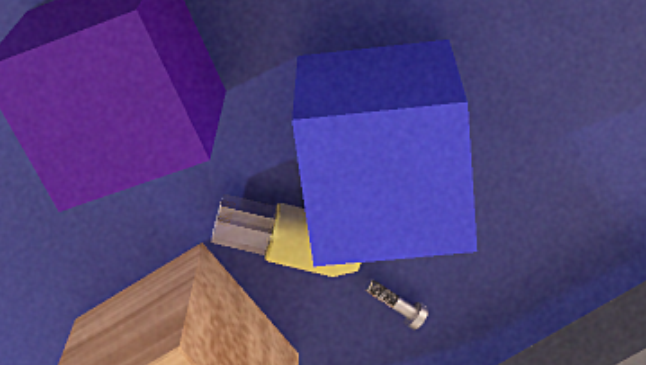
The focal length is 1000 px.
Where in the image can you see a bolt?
(398, 304)

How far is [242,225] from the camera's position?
262mm

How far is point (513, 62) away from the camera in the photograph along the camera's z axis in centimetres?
25.1

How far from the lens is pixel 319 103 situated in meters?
0.22

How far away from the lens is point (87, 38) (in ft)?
0.68

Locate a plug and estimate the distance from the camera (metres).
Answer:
(270,234), 0.262 metres

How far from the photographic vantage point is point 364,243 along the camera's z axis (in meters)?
0.23

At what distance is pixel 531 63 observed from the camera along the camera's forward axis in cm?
25.2

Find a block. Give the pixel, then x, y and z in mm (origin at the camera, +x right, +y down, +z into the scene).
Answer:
[384, 153], at (14, -7, 222)

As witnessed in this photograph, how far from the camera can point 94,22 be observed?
209 millimetres

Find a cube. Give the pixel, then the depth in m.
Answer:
[108, 87], 0.214 m

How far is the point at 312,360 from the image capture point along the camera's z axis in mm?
298
